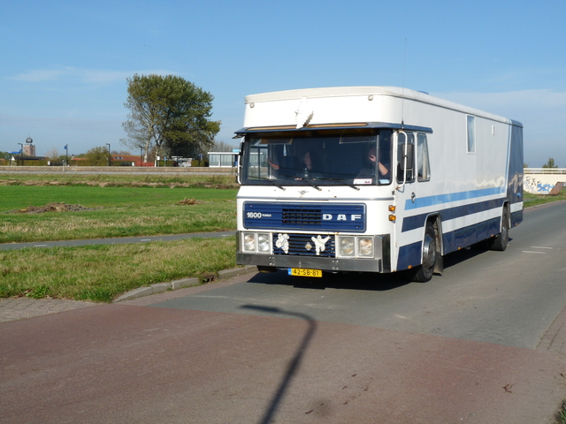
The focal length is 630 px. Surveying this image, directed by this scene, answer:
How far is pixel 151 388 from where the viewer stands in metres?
5.33

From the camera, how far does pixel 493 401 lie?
514 centimetres

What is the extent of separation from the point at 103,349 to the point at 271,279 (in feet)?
16.8

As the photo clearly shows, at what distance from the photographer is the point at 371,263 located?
364 inches

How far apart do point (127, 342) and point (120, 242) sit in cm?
1001

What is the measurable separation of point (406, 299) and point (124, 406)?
553cm

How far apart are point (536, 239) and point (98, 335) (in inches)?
587

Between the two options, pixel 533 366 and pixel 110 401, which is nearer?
pixel 110 401

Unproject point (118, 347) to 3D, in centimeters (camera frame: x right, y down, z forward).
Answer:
(-173, 143, 669)

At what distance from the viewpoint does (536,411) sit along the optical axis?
4945 millimetres

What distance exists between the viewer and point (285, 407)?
4.90 meters

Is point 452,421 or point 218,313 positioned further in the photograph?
point 218,313

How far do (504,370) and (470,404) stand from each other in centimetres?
109

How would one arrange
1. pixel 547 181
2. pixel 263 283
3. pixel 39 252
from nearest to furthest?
1. pixel 263 283
2. pixel 39 252
3. pixel 547 181

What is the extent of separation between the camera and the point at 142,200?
126 feet

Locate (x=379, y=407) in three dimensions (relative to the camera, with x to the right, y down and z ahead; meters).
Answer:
(0.75, 1.52, 4.93)

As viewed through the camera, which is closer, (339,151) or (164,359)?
(164,359)

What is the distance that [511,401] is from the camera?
16.9ft

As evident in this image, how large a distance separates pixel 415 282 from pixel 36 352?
6.56 meters

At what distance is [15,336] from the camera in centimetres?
726

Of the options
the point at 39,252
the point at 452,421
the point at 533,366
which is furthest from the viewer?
the point at 39,252

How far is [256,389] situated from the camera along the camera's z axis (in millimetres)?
5305

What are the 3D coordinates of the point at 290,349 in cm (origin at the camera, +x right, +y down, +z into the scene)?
(8, 143, 659)
